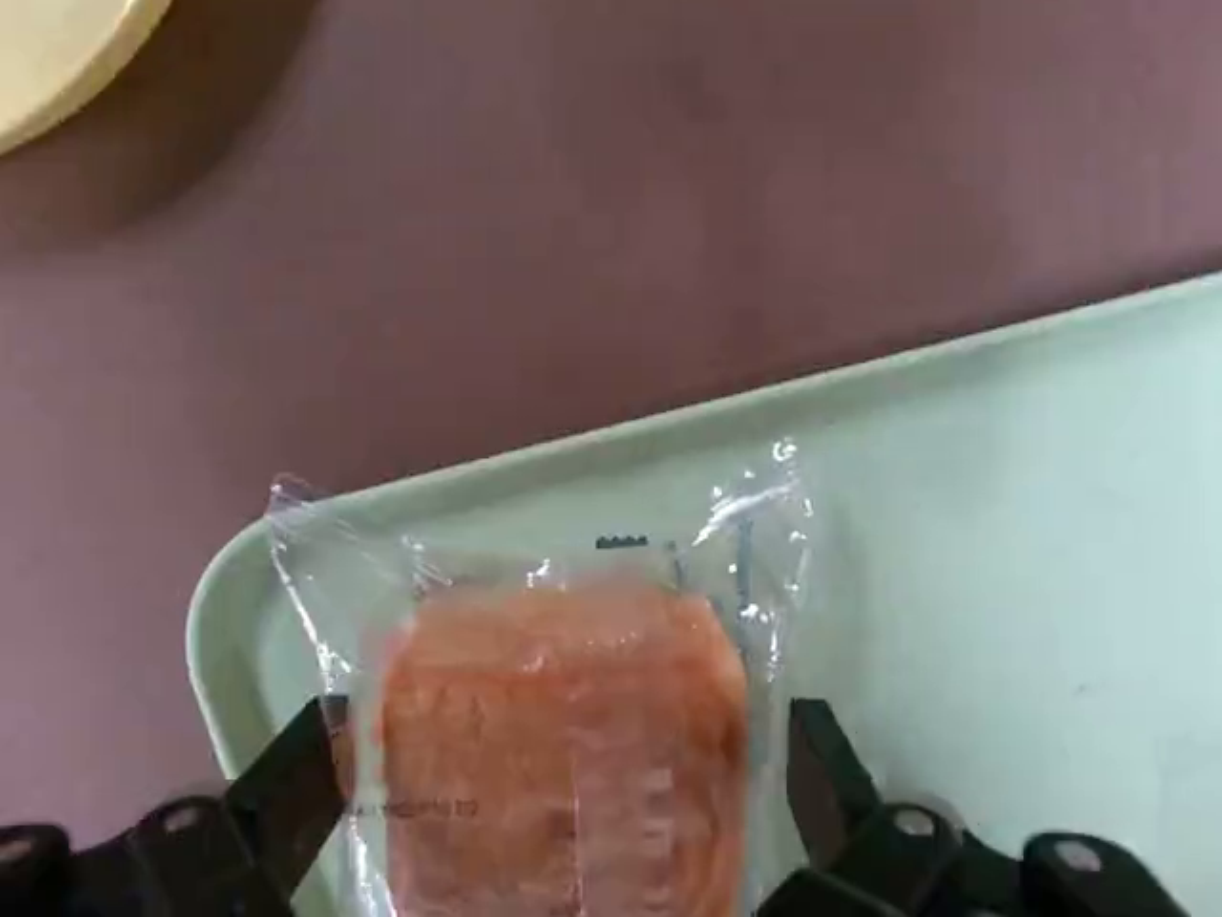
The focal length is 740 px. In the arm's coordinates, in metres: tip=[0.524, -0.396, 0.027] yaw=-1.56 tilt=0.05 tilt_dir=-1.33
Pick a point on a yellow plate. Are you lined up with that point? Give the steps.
Yellow plate: pixel (65, 48)
Where the gripper would land: (575, 709)
Error right in the picture ≈ -0.106 m
Error up in the picture ≈ 0.138 m
Picture right, in the arm's axes = (cos(yaw), sin(yaw)) = (cos(-1.56), sin(-1.56)) = (0.011, -1.000)
Picture up, in the arm's axes = (-sin(yaw), cos(yaw)) = (1.000, 0.011)
Move = error right × picture right + error up × picture up = -0.106 × (0.011, -1.000) + 0.138 × (1.000, 0.011) = (0.137, 0.108) m
Goal = tip + move = (0.524, -0.396) + (0.137, 0.108) = (0.661, -0.288) m
Length of the move = √(0.137² + 0.108²) = 0.174 m
Lined up (within 0.02 m)? 0.174 ≥ 0.02, so no
